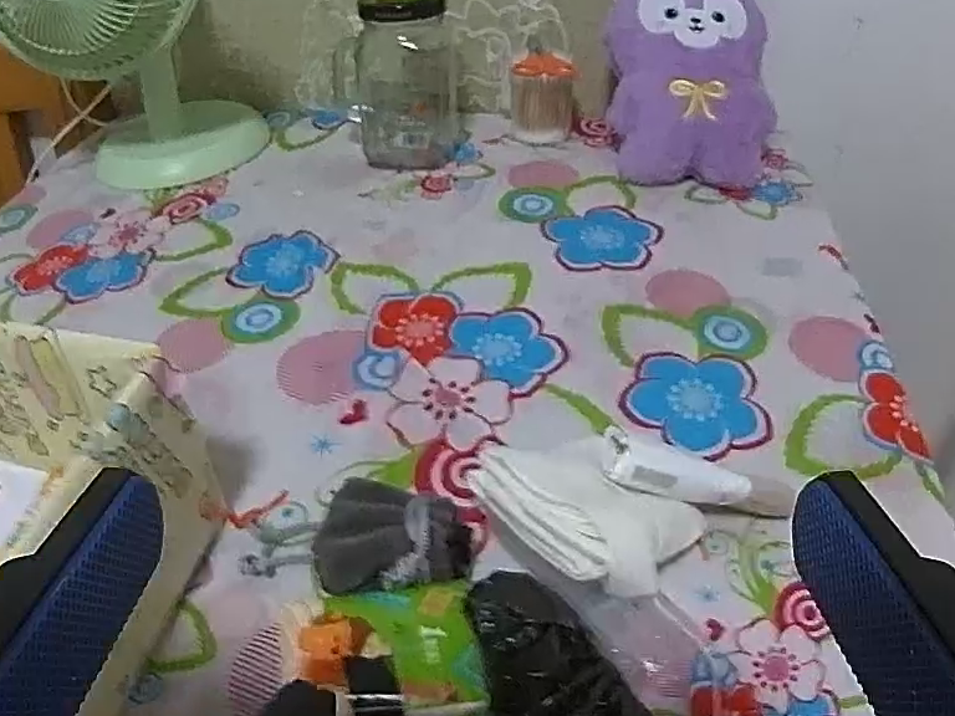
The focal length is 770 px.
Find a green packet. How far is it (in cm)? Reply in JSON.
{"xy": [420, 633], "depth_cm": 24.9}
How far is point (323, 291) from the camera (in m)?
0.481
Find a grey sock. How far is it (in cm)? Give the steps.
Position in the image: (389, 533)
Edges: (310, 542), (466, 520)
Apparent size = √((466 − 310)² + (542 − 520)²) = 158 px
Real size ≈ 6.1 cm
Distance from the camera = focal length × real size / apparent size = 770 × 6.1 / 158 = 29.7 cm
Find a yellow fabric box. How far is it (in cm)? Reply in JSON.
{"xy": [35, 403], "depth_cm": 29.8}
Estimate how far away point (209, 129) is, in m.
0.675
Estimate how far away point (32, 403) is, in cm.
29.9
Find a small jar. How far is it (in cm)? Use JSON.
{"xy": [545, 98], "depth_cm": 64.9}
